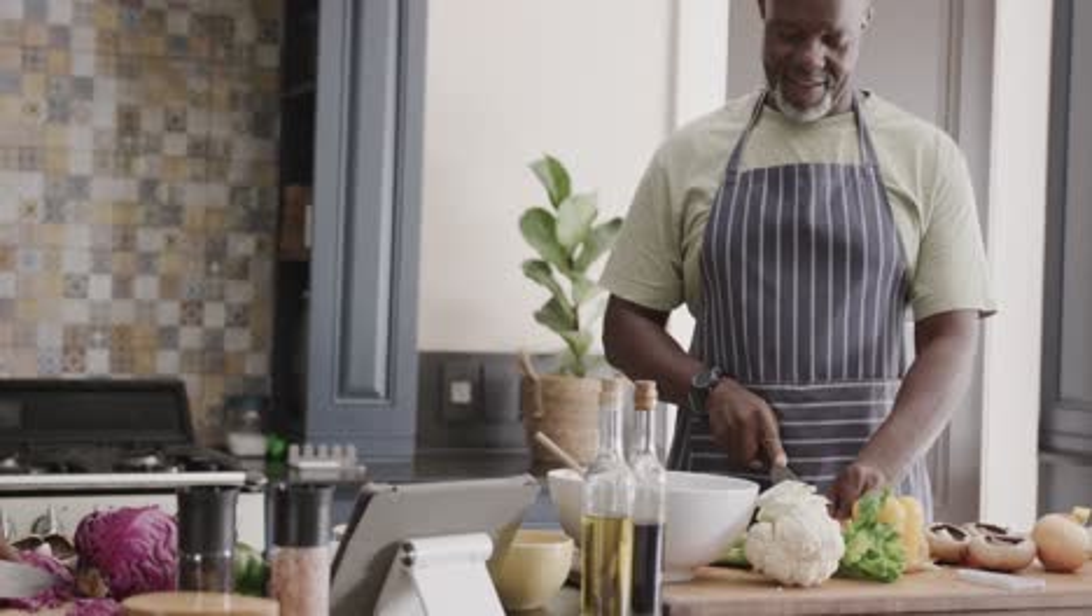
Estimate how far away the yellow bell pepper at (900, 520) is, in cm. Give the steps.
Edges: (850, 518), (925, 518)
Real size ≈ 9.8 cm
Size in the image = 925 - 850 = 75 px
Focal length ≈ 1810 px
Depth = focal length * real size / size in the image = 1810 * 9.8 / 75 = 236.5 cm
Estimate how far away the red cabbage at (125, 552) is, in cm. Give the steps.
Edges: (73, 546), (177, 546)
Real size ≈ 10.5 cm
Size in the image = 177 - 73 = 104 px
Depth = focal length * real size / size in the image = 1810 * 10.5 / 104 = 182.7 cm
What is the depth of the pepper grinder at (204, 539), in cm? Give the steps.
Edges: (207, 486), (207, 591)
Real size ≈ 10.0 cm
Size in the image = 591 - 486 = 105 px
Depth = focal length * real size / size in the image = 1810 * 10.0 / 105 = 172.4 cm
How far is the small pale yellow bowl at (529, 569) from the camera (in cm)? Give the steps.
Edges: (534, 528), (534, 610)
Real size ≈ 9.5 cm
Size in the image = 610 - 528 = 82 px
Depth = focal length * real size / size in the image = 1810 * 9.5 / 82 = 209.7 cm
